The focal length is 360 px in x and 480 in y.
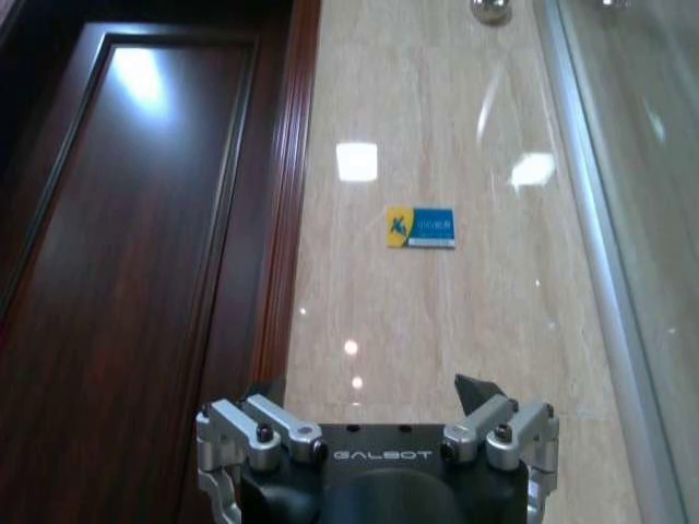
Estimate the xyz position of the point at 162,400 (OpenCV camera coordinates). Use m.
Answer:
(-0.348, 0.184, 0.645)

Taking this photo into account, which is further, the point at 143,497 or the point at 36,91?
the point at 36,91

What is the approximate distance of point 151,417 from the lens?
0.639 m

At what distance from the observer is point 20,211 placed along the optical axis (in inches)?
30.91

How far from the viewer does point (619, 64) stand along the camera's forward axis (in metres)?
0.673

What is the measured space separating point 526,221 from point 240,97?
2.193ft

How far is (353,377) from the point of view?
1.820 feet

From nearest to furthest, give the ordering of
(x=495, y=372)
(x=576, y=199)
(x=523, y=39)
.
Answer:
(x=495, y=372)
(x=576, y=199)
(x=523, y=39)

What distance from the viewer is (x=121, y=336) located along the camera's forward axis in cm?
69.0

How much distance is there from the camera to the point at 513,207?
64.3cm

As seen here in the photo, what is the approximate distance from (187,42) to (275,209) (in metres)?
0.539

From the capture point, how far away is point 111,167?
82.5cm

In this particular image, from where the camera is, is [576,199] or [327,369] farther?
[576,199]

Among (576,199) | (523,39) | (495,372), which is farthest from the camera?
(523,39)

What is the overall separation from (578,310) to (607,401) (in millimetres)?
113

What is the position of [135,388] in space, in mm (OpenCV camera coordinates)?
(-402, 171, 655)

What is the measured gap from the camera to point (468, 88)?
72.8cm

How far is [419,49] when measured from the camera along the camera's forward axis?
2.510 ft

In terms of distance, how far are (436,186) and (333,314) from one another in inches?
10.22

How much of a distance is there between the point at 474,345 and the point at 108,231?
0.763 meters

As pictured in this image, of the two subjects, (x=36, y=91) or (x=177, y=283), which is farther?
(x=36, y=91)

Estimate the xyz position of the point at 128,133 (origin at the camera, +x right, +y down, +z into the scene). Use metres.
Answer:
(-0.544, -0.237, 0.858)

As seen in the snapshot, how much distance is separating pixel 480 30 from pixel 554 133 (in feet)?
0.793
